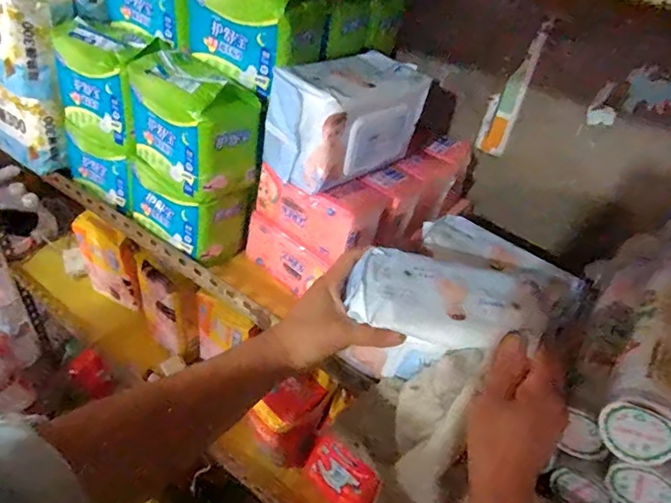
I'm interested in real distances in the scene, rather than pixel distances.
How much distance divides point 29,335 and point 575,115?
126.5 cm

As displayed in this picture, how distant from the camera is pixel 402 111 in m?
0.498

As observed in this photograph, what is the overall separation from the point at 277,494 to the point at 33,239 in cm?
77.1

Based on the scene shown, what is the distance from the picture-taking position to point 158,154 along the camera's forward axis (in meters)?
0.521

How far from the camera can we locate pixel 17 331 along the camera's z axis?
3.819 ft

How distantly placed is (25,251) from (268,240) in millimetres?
803

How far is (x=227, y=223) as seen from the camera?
53.9cm

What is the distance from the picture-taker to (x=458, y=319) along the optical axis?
1.337ft

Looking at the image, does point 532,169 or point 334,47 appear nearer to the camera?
point 334,47

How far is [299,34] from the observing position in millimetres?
463

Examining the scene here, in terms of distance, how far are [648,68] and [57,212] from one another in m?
1.124

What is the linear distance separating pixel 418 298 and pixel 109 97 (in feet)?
1.310

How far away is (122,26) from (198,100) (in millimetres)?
231

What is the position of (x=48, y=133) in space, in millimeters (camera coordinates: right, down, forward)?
(-365, -150, 606)

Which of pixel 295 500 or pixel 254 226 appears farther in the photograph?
pixel 295 500

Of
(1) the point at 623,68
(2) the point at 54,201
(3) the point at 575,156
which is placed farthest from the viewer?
(2) the point at 54,201

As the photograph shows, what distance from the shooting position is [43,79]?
563 mm

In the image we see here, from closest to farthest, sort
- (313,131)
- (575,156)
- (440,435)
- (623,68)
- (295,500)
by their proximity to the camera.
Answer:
(440,435) → (313,131) → (623,68) → (575,156) → (295,500)

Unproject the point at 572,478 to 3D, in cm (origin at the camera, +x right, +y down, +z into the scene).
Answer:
(18.6, 17.8, 38.4)

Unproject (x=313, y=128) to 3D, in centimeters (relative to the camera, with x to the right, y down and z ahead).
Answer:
(-2.0, -11.1, 43.6)

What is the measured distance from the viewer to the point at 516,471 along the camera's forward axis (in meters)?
0.319

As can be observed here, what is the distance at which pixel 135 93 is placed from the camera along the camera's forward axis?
49.5 centimetres

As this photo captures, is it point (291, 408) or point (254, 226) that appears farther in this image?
point (291, 408)
